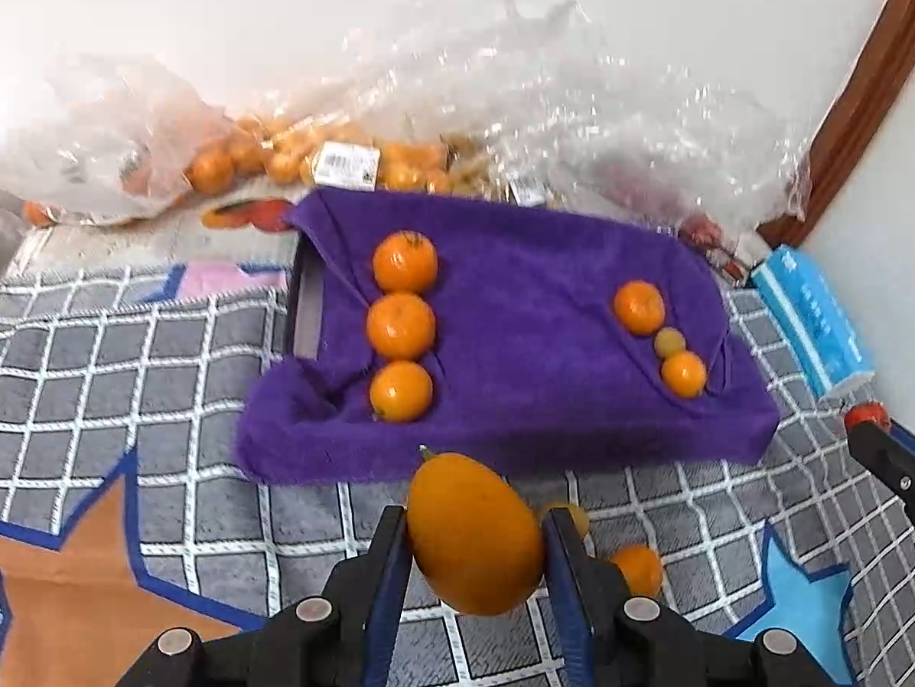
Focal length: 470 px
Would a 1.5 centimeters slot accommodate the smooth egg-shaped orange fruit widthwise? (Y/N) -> N
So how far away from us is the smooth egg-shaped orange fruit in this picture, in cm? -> 10.4 centimeters
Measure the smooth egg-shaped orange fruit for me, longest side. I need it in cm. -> 4.2 centimeters
